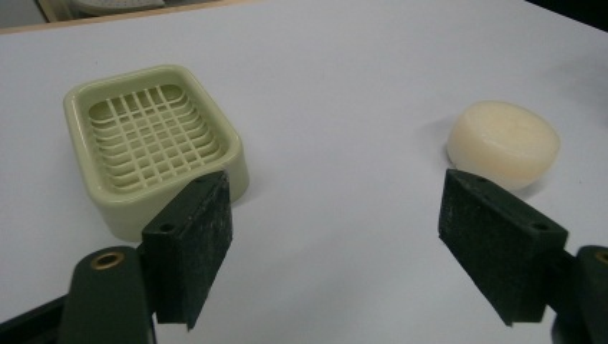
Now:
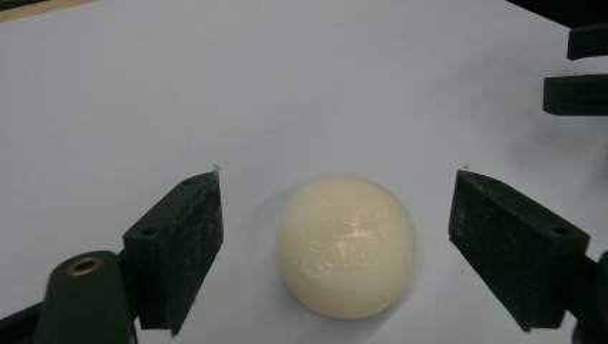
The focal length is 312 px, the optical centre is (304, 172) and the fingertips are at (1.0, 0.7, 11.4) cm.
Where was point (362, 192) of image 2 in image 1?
[513, 108]
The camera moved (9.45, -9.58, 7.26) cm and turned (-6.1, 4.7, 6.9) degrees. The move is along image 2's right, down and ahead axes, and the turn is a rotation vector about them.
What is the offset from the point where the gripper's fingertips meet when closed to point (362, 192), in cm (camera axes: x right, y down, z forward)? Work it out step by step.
In image 1: (513, 108)
Lens distortion: small
Corrected for the turn = (513, 108) rotated by (6.1, -4.7, -6.9) degrees = (473, 54)
Disparity in y = 54 - 192 = -138 px
Pixels from centre = 54 - 172 = -118 px
Depth = (focal length * move down - pixels from centre * move ahead) / disparity = (312 * (-9.58) - (-118) * 7.26) / (-138) = (-2988.96 - (-856.68)) / (-138) = -2132.28 / (-138) = 15.5 cm
Right of the camera = (x - centre x) * depth / focal length = (362 - 304) * 15.5 / 312 = 2.9 cm
Down from the camera = (y - centre y) * depth / focal length = (192 - 172) * 15.5 / 312 = 1.0 cm
From the fingertips = (right, down, depth) - fingertips = (2.9, 1.0, 15.5) - (1.0, 0.7, 11.4) = (1.9, 0.3, 4.1) cm
Would the fingertips close on that exact spot? no
